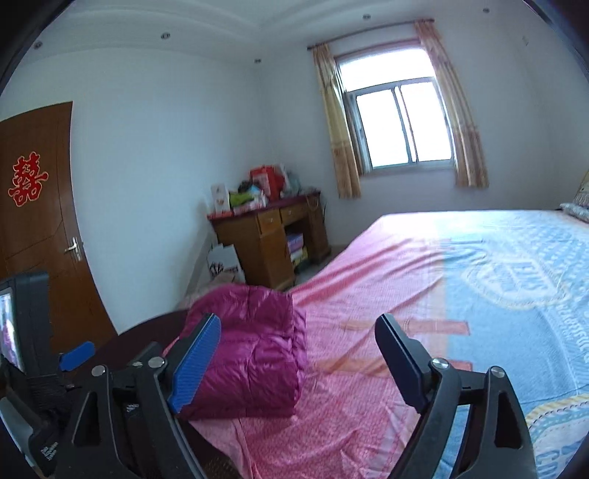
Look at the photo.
In this picture, how far from the camera is the wooden desk, in m? Don't guess: give "NOT_FOUND" if it isn't shown.
approximately 1.84 meters
Where in the image can you see the bed? Don't guess: give "NOT_FOUND" if it isn't shown.
(x=460, y=295)
